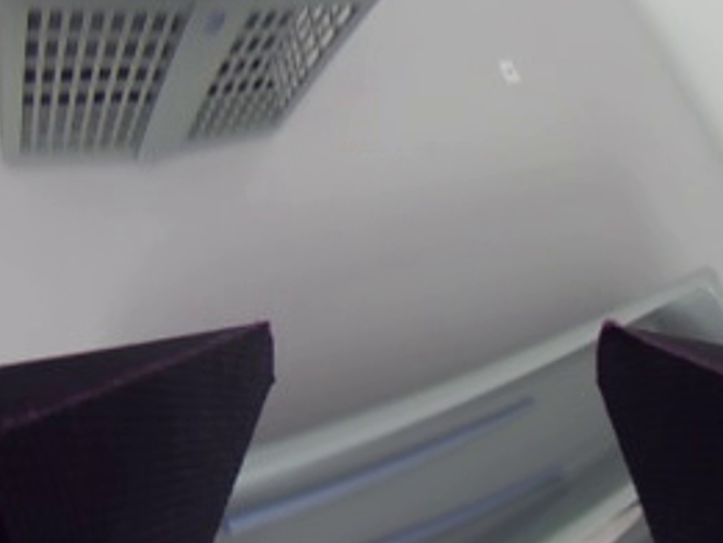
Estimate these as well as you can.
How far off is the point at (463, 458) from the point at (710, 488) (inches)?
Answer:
9.3 in
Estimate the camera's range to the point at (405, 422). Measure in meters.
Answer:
0.244 m
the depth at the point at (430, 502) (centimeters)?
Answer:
28.2 cm
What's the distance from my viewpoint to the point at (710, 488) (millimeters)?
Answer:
71 mm
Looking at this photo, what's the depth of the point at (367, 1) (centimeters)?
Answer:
22.9 cm
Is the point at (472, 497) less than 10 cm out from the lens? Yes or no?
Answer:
no
